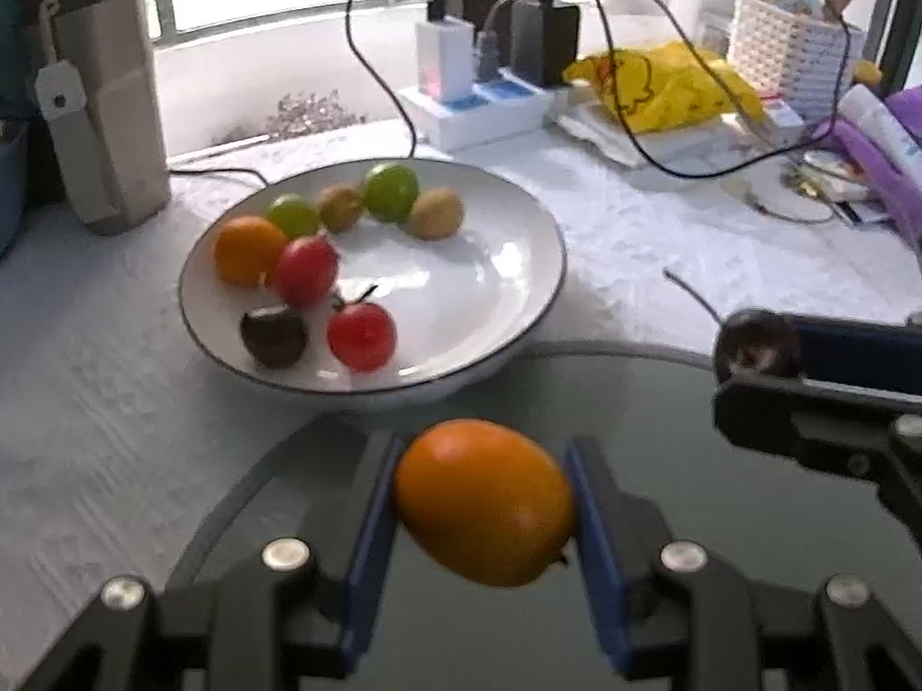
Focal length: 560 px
1. Tell me how wide the orange at x=481, y=496 is.
3.5 centimeters.
2. Which is the more distant of the red tomato at x=304, y=271 and the yellow bag at x=668, y=90?
The yellow bag.
